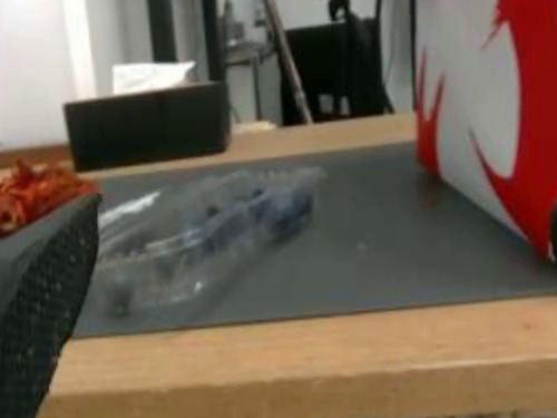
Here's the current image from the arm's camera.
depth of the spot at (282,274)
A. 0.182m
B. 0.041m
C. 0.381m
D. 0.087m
C
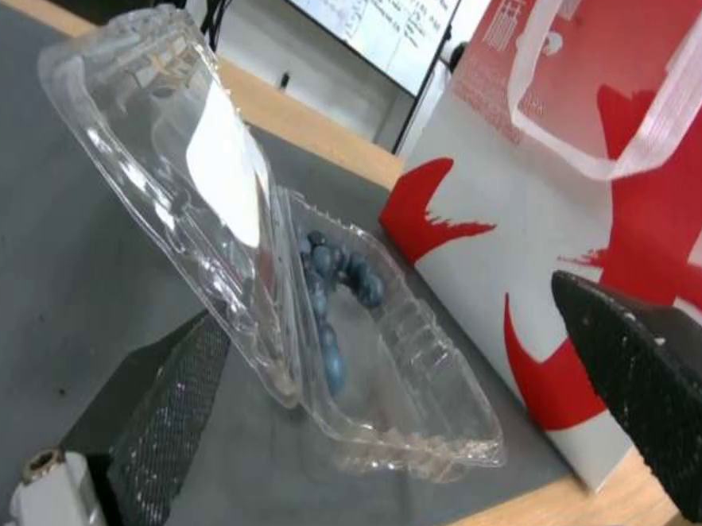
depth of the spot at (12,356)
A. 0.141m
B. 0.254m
A
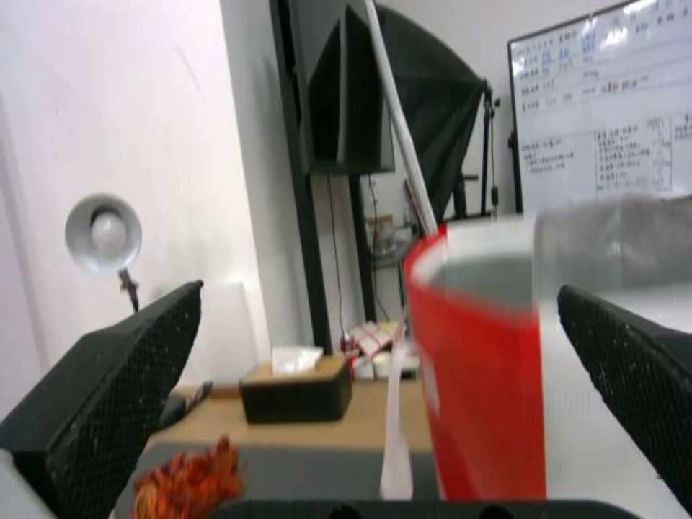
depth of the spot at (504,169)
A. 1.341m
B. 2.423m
B
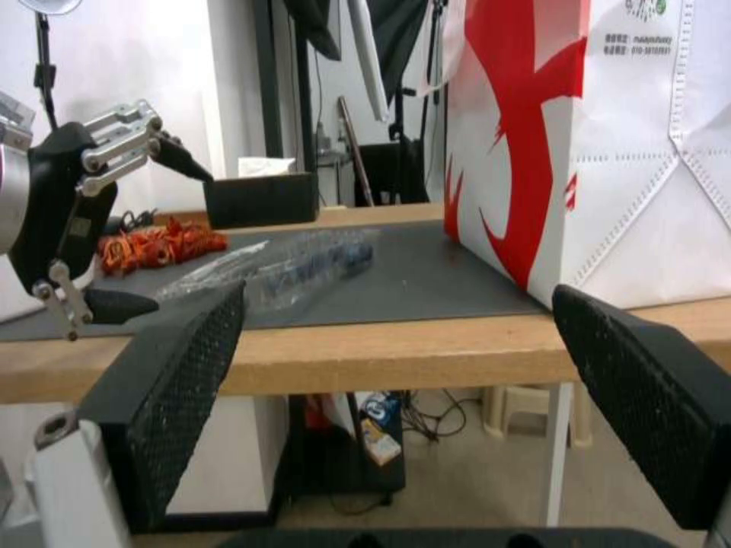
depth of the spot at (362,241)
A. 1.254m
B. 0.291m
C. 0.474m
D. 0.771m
C
